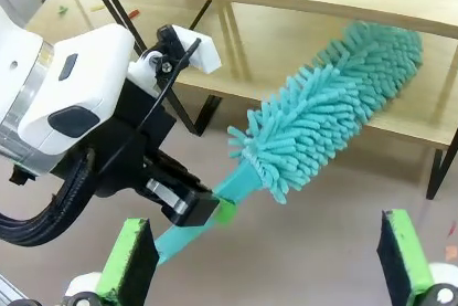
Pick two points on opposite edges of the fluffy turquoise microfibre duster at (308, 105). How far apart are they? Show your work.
Real size ≈ 9.3 cm
Opposite edges: (287, 81), (345, 146)
Size in pixels = √((345 − 287)² + (146 − 81)²) = 87 px
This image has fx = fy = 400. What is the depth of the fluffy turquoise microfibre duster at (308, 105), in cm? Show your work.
Distance = focal length × real size ÷ size in pixels = 400 × 9.3 ÷ 87 = 42.8 cm
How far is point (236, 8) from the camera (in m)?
0.615
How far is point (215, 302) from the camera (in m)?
0.528
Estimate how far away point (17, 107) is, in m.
0.204
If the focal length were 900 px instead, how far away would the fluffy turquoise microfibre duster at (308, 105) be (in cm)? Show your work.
Distance = focal length × real size ÷ size in pixels = 900 × 9.3 ÷ 87 = 96.2 cm
